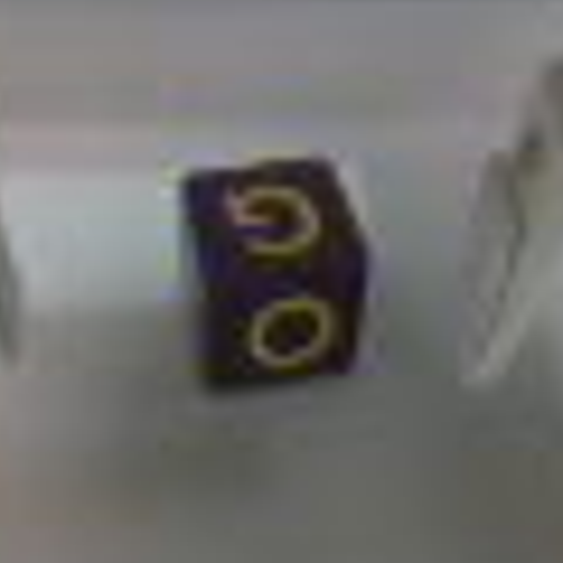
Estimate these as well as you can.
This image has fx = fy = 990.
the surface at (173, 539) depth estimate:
197 millimetres
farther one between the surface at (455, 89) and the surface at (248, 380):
the surface at (455, 89)
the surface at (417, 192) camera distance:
273 millimetres
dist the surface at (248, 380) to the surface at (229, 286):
30 millimetres
